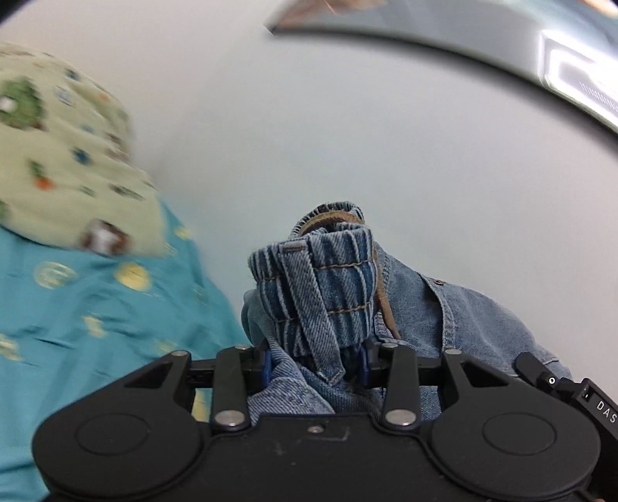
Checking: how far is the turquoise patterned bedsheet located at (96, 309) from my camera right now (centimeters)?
About 33.7 centimeters.
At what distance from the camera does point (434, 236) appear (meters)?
About 0.437 meters.
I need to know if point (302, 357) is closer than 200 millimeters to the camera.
Yes.
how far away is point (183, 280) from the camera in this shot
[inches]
About 21.5 inches.
